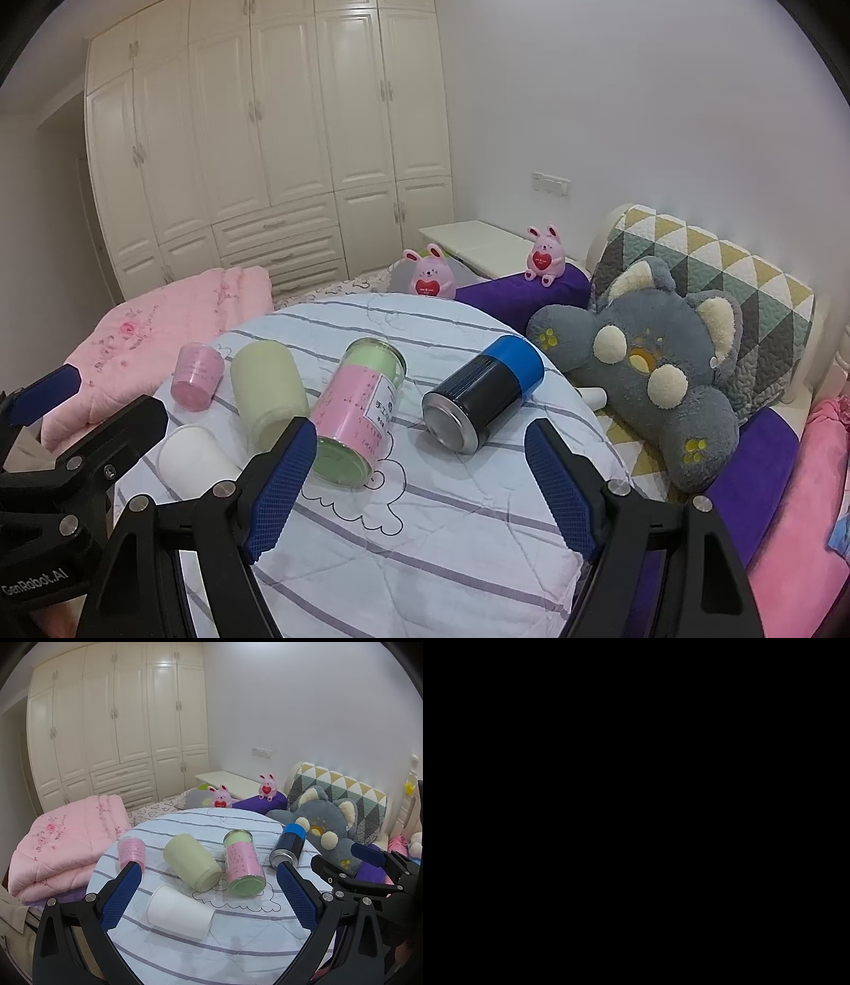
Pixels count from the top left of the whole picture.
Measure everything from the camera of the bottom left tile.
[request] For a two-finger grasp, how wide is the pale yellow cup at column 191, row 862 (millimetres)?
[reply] 71 millimetres.
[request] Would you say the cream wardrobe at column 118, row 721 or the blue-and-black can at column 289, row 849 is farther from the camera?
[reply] The cream wardrobe.
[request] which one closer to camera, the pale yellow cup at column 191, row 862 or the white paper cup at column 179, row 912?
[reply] The white paper cup.
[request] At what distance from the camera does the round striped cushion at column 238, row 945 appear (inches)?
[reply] 7.1 inches.
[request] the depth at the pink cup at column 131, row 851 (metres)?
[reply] 0.308 metres.
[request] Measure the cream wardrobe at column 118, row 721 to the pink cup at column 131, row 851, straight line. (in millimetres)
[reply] 1797 millimetres.
